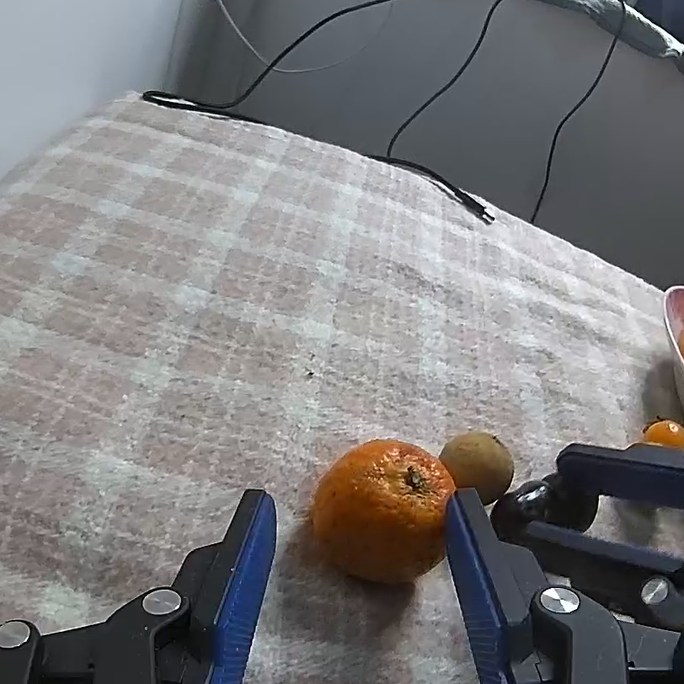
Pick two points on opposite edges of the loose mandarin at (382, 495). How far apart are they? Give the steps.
True size ≈ 3.7 cm
Opposite edges: (368, 581), (392, 440)
Size in the image = √((392 − 368)² + (581 − 440)²) = 143 px
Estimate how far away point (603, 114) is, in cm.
49.6
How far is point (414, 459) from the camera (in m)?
0.13
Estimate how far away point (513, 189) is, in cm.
58.1
